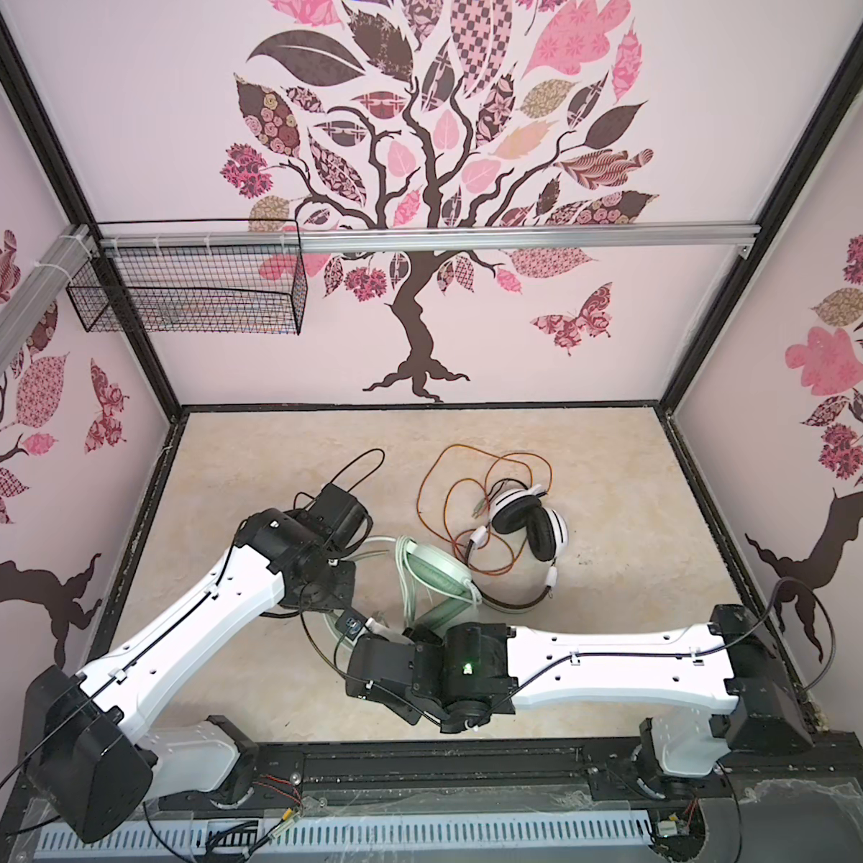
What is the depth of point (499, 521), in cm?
96.2
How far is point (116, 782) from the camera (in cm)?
41.4
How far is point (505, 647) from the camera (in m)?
0.480
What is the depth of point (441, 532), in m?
1.020
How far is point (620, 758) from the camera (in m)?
0.774
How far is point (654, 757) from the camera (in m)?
0.646
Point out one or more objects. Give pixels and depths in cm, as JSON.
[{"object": "black base mounting rail", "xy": [380, 774], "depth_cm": 77.2}]
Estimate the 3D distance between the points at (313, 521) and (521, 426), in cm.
71.6
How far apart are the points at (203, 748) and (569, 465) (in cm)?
85.6
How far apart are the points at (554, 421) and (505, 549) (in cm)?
36.8
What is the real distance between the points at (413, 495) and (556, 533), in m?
0.298
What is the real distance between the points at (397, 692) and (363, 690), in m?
0.034
